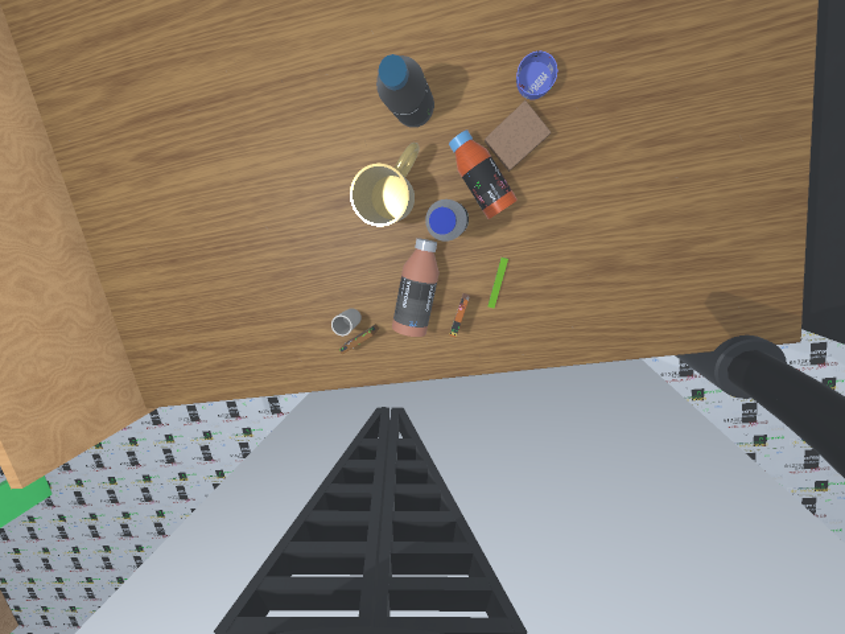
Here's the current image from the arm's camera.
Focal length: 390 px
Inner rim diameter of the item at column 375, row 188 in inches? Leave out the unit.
2.8
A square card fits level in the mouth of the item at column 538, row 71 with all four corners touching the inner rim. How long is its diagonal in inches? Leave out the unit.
1.8
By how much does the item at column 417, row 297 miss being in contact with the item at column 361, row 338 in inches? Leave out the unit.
1.2
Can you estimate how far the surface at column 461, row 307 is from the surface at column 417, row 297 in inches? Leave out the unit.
2.5
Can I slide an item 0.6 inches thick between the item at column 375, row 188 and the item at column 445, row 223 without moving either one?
Yes
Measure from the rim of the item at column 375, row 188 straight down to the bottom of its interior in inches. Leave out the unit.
2.9
